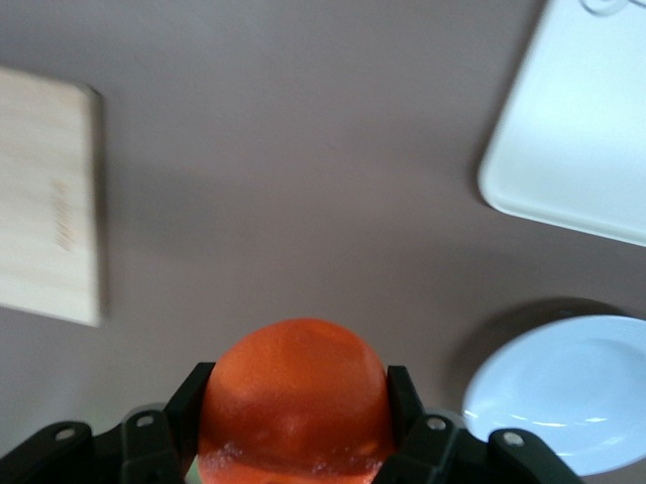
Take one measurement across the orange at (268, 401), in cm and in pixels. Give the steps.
Real size ~ 6.6 cm
Opposite edges: (203, 401), (388, 401)
Size in the image = 388 - 203 = 185 px
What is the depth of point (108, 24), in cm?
30.3
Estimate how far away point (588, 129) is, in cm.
31.0
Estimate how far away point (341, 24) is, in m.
0.294
